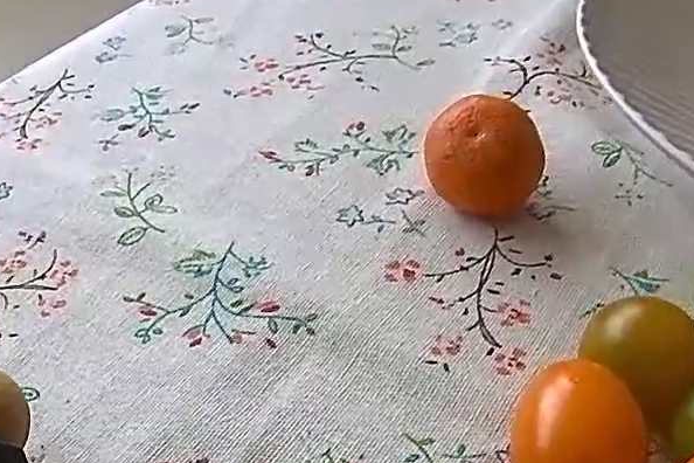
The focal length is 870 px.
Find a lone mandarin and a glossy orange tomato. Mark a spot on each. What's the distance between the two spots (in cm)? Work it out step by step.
Lone mandarin: at (484, 152), depth ~ 23.7 cm
Glossy orange tomato: at (577, 439), depth ~ 17.2 cm
Gap across the image ~ 7.5 cm
Depth gap = 23.7 - 17.2 = 6.5 cm
Distance = sqrt(gap across the image**2 + depth gap**2) = sqrt(7.5**2 + 6.5**2) = 9.9 cm
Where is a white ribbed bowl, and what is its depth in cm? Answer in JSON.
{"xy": [685, 29], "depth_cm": 26.7}
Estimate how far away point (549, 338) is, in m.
0.219
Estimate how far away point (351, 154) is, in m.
0.283
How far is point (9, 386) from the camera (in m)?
0.195
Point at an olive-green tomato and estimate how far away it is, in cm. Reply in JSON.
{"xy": [642, 353], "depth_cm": 18.6}
